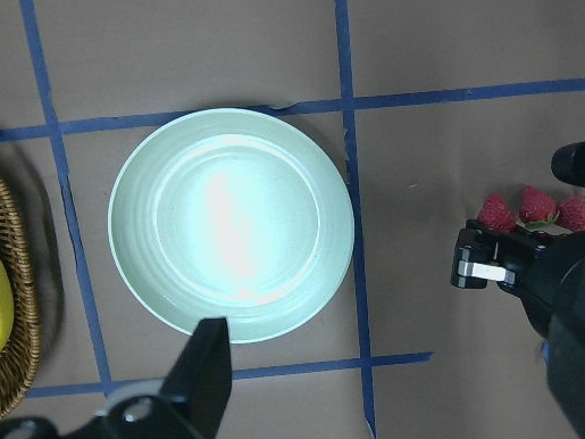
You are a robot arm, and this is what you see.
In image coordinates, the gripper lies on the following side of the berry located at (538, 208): left.
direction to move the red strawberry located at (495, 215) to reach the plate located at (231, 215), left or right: left
